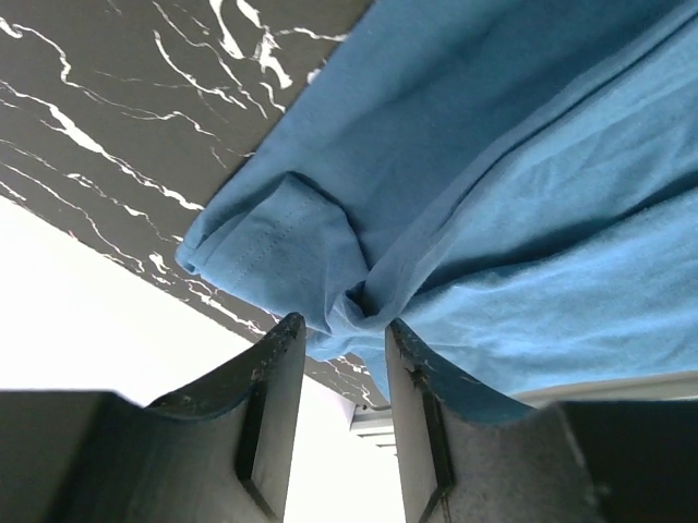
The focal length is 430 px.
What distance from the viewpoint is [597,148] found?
0.471 ft

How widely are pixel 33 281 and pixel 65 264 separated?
2.8cm

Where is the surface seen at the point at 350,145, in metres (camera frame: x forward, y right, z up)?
(0.172, 0.000, 0.049)

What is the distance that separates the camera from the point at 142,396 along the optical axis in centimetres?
35.0

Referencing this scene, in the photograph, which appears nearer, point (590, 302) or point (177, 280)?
point (590, 302)

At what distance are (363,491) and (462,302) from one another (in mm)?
345

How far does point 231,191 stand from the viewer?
0.680ft

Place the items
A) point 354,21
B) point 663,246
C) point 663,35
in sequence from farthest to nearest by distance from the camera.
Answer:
point 663,246
point 354,21
point 663,35

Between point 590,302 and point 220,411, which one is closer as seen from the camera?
point 220,411

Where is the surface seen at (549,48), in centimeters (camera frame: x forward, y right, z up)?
(12.4, 5.9, 6.4)

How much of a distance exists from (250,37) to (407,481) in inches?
5.80

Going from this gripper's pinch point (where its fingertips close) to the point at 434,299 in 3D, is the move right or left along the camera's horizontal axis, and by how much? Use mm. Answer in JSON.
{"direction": "right", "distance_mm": 44}

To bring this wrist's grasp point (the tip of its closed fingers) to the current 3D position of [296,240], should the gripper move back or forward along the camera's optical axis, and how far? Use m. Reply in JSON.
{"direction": "forward", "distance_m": 0.052}

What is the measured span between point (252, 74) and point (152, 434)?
0.147 metres

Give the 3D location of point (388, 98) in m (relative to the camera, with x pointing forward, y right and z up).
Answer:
(0.151, 0.014, 0.059)

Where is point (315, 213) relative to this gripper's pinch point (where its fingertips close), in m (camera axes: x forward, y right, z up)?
(0.047, -0.014, 0.043)

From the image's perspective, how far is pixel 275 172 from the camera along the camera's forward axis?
19.3 centimetres

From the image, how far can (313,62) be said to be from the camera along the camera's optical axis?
148 millimetres

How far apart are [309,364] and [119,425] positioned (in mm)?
327

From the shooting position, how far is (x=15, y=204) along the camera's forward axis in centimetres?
28.0

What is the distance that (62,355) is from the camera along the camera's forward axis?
32.4 centimetres

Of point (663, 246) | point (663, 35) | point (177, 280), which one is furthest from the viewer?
point (177, 280)

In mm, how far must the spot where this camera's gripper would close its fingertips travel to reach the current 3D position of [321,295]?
59

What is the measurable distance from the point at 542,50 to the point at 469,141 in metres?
0.038

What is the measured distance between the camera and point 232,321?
0.332 meters

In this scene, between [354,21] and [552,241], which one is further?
[552,241]

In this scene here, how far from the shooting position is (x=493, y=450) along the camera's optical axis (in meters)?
0.048
